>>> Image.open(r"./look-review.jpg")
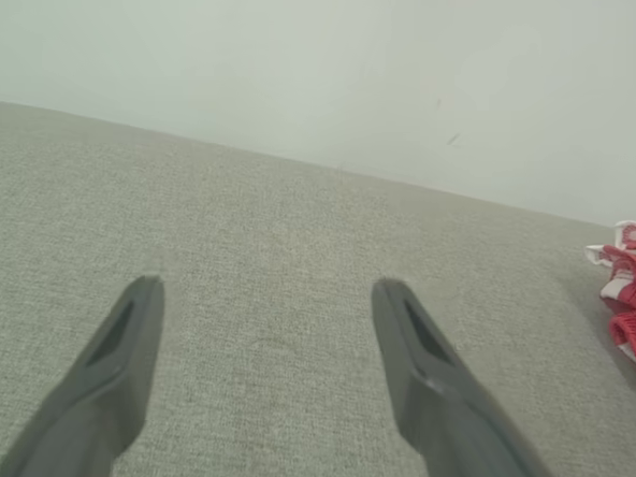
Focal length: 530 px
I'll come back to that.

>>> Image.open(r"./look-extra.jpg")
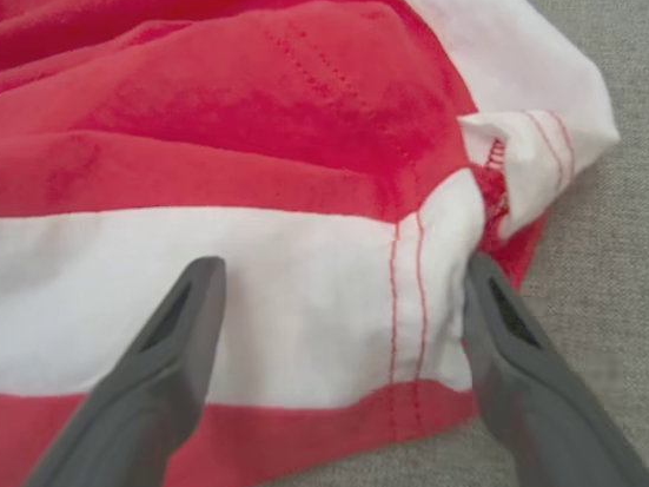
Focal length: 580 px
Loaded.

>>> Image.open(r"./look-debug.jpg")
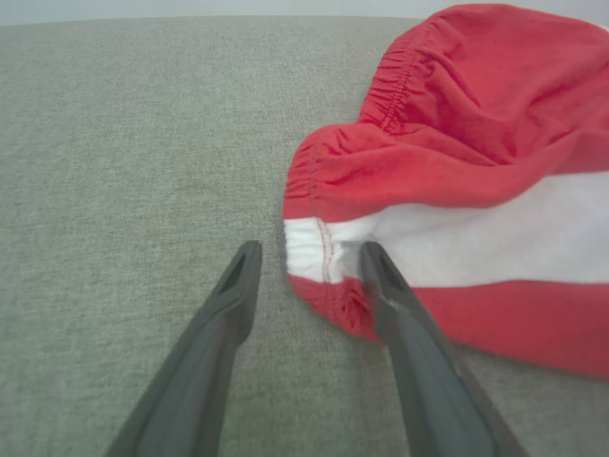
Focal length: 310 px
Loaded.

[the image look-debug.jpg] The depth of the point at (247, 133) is 153 mm.
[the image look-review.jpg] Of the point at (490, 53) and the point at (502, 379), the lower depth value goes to the point at (502, 379).
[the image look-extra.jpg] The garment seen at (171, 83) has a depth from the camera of 123 mm.
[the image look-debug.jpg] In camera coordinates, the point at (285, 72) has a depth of 193 mm.
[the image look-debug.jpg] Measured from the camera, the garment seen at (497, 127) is 126 mm away.
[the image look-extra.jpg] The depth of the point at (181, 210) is 115 mm.
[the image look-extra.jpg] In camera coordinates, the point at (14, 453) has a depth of 116 mm.
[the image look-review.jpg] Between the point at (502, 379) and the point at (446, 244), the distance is 121 mm.
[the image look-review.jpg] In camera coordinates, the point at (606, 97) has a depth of 632 mm.
